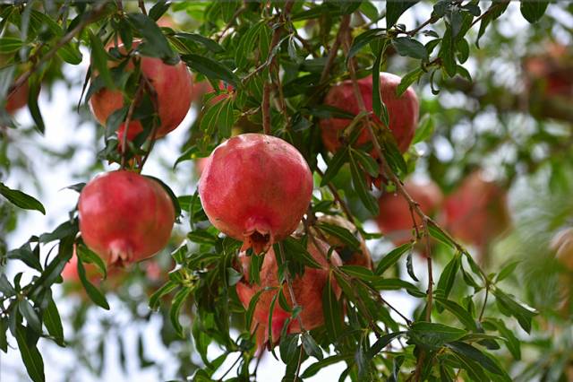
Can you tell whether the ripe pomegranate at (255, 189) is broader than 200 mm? No.
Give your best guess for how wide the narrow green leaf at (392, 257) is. Approx. 10 mm.
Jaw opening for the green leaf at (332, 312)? Approx. 15 mm.
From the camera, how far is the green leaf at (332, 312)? Approx. 1174 mm.
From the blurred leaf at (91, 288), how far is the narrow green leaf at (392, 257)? Approx. 283 mm.
